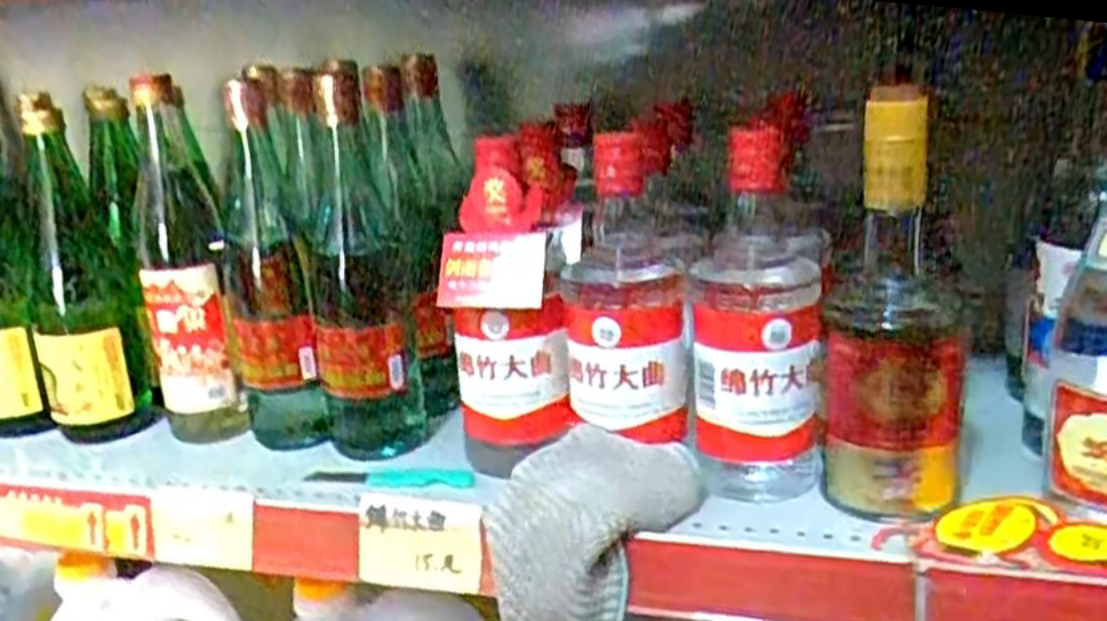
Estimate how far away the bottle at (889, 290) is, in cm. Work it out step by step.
Endpoints: (895, 83), (895, 519)
Actual size ≈ 24.8 cm
Size in pixels = 519 − 83 = 436 px
Focal length ≈ 990 px
Depth = focal length × actual size / size in pixels = 990 × 24.8 / 436 = 56.3 cm
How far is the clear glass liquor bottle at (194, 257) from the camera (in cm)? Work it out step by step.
Endpoints: (154, 73), (207, 442)
Actual size ≈ 26.9 cm
Size in pixels = √((207 − 154)² + (442 − 73)²) = 373 px
Depth = focal length × actual size / size in pixels = 990 × 26.9 / 373 = 71.4 cm
